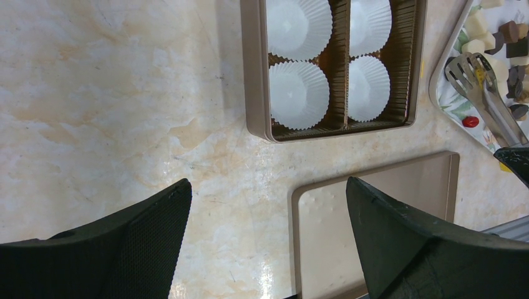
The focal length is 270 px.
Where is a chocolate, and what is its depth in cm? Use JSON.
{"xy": [508, 29], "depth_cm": 42.8}
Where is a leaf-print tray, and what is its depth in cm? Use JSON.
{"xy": [456, 106], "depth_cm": 44.2}
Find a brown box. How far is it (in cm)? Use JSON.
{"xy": [399, 55], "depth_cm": 33.1}
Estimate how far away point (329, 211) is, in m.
0.378
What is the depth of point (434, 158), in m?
0.448
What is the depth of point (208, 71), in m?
0.277
